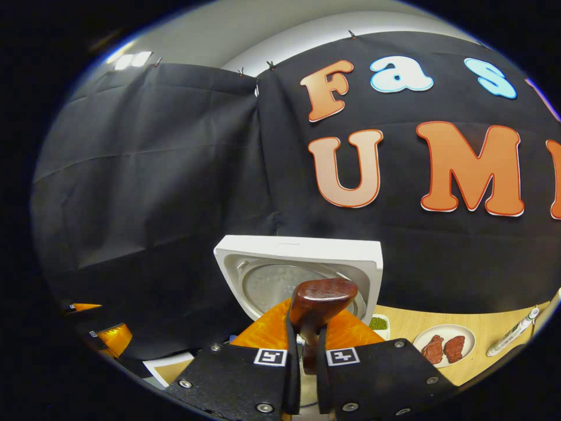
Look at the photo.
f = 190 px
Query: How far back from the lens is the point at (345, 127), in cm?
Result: 61.7 cm
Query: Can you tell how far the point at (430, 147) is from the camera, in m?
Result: 0.396 m
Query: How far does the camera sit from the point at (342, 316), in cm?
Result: 10.0 cm
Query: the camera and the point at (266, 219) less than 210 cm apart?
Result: Yes
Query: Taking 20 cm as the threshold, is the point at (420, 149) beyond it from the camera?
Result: Yes
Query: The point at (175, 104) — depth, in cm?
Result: 62.2 cm
